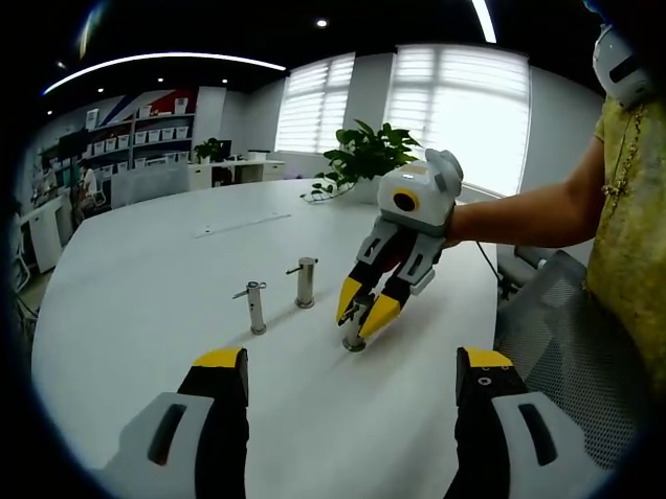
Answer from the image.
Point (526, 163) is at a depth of 5 ft.
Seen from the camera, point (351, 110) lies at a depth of 9 ft.
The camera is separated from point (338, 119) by 9 ft.
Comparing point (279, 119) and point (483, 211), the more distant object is point (279, 119).
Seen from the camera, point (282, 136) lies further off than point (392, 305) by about 12 ft.
